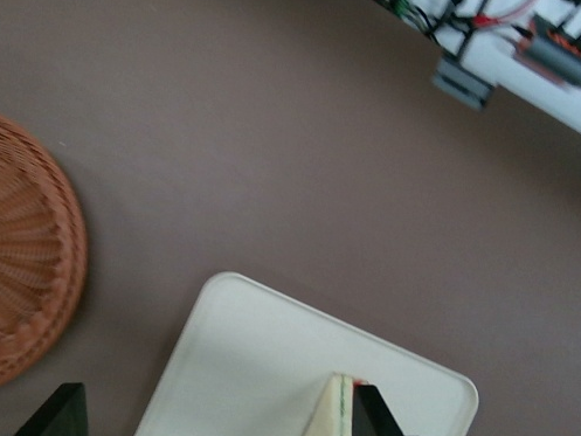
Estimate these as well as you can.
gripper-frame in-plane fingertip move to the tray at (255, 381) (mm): 12 right, 166 down
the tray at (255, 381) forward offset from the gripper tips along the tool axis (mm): 345
